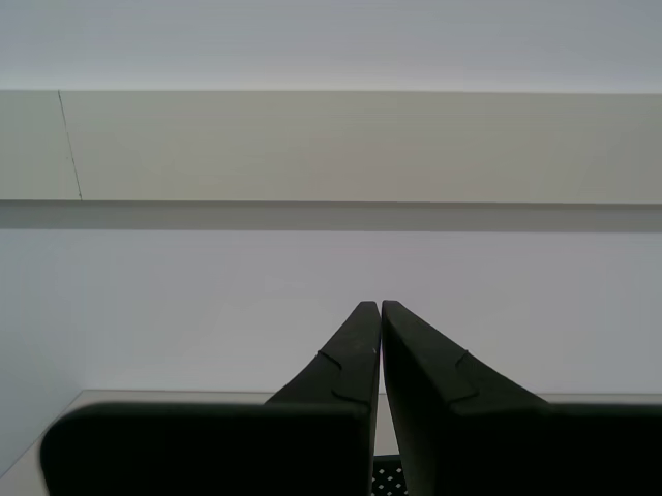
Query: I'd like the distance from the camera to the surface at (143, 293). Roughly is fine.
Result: 541 millimetres.
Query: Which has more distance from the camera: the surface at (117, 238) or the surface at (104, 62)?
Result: The surface at (117, 238).
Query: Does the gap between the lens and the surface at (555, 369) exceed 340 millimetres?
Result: Yes.
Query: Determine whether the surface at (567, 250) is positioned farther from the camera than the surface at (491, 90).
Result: Yes.
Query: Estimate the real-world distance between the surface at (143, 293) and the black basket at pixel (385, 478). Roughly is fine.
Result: 382 millimetres.
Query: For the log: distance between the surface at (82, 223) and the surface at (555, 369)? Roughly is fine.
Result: 684 millimetres.
